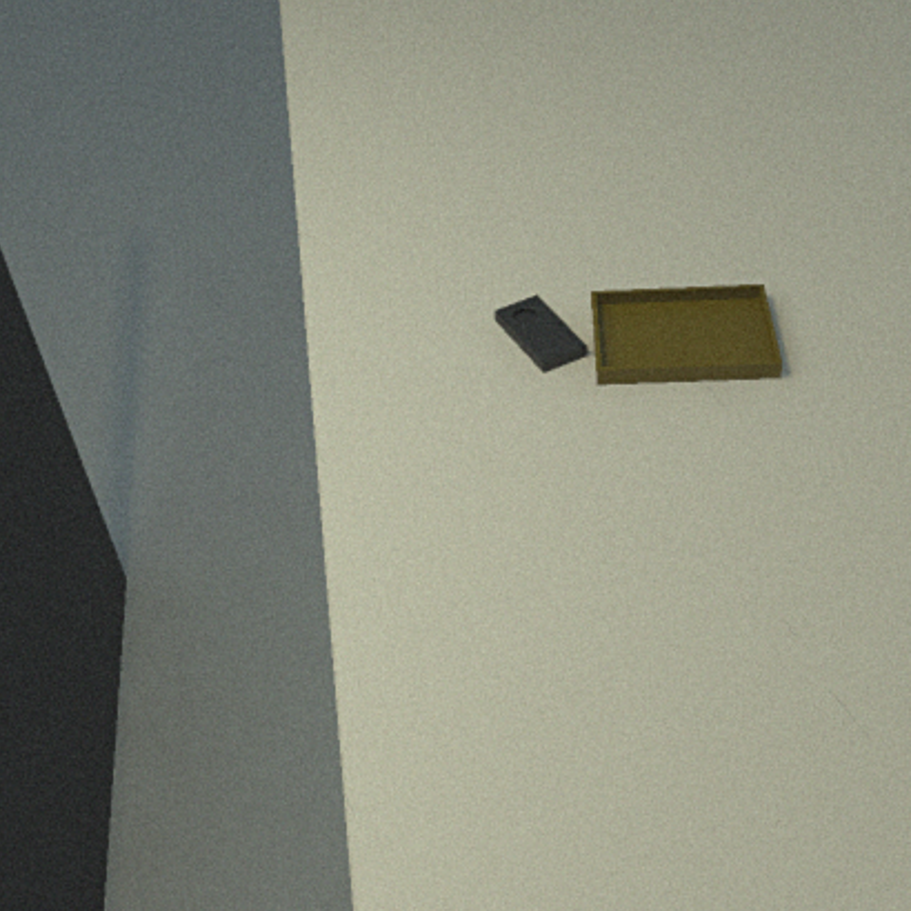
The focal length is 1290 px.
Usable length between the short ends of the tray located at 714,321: 10.7 cm
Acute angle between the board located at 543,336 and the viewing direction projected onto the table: 23 degrees
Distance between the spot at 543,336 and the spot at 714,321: 11.2 cm
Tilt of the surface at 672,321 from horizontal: 0 degrees
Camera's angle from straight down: 47 degrees
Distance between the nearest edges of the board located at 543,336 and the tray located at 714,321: 0.5 cm
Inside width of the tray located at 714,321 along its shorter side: 7.6 cm
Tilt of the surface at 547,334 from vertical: 90 degrees
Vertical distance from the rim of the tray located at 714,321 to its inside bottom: 0.9 cm
